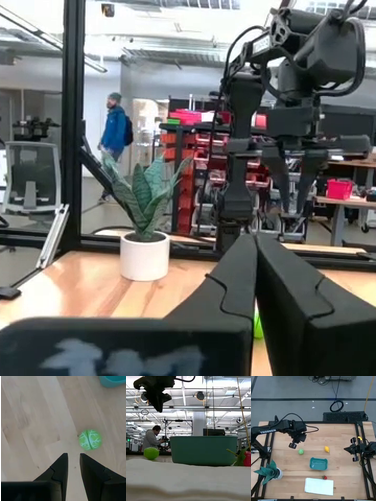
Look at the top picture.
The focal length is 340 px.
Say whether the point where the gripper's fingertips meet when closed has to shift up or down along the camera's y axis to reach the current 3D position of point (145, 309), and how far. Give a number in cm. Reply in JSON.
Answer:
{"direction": "down", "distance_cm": 17.4}

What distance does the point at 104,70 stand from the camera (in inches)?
192.36

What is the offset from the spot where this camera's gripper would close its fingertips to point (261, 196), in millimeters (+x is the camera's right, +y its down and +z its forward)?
(499, 36, 2229)

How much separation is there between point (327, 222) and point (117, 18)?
143.64 inches

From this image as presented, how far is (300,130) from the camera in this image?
40.4cm

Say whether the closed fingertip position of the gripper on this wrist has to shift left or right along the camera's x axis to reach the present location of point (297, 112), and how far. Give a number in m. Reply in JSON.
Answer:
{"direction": "right", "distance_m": 0.113}

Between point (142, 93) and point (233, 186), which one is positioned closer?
point (233, 186)

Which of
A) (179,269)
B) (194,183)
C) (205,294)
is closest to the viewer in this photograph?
(205,294)

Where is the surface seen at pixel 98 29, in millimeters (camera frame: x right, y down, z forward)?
(-1164, -2098, 4563)

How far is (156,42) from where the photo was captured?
4.76 m

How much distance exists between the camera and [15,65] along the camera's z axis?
490.2 cm

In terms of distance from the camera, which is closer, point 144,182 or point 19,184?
point 144,182

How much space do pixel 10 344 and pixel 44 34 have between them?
215.88 inches

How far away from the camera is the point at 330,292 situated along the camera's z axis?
6.3cm

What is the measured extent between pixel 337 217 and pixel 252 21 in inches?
104.51

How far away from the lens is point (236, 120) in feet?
2.29

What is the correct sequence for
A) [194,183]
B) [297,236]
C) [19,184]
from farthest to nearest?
1. [19,184]
2. [194,183]
3. [297,236]

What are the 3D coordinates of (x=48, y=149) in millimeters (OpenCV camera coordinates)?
(-1315, -362, 3343)

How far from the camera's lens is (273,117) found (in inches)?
16.85

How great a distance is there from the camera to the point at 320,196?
2281 millimetres

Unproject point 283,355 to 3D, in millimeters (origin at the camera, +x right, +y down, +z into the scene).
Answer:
(20, 36, 70)

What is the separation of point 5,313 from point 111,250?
295mm

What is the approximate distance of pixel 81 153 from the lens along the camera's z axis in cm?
76.9

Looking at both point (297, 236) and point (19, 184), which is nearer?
point (297, 236)

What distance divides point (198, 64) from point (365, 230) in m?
3.16

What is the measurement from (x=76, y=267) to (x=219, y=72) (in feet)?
15.11

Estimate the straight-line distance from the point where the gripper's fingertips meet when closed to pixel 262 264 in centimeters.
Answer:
2.6
